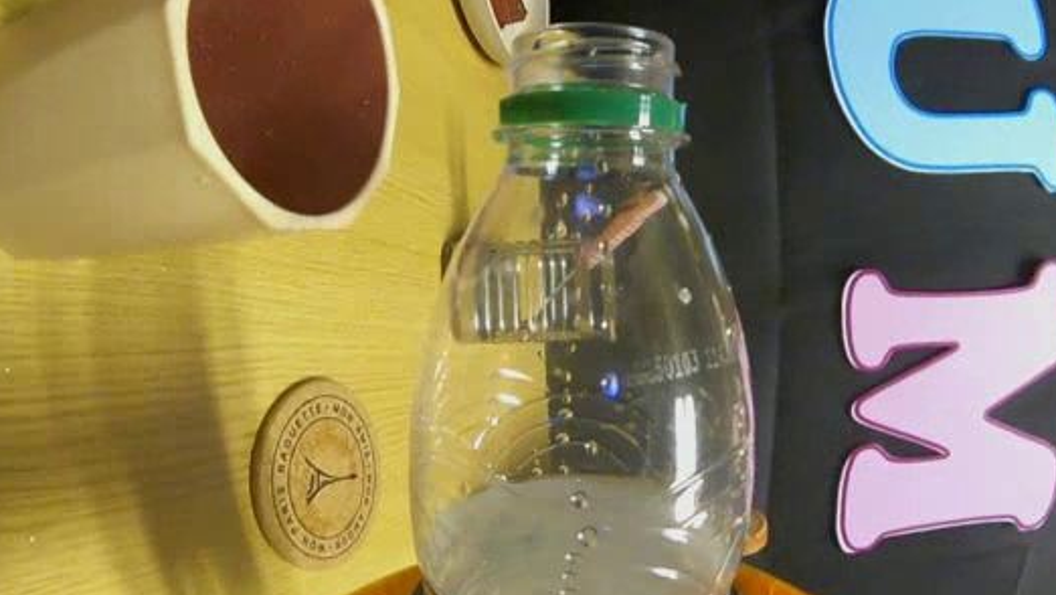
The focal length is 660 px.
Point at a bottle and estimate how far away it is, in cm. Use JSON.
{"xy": [587, 395], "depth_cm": 9.4}
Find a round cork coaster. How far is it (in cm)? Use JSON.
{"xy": [316, 440], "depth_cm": 27.0}
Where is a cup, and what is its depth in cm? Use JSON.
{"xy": [172, 106], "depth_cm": 6.7}
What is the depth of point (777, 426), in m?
0.662
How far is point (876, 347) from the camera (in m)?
0.637
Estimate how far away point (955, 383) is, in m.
0.624
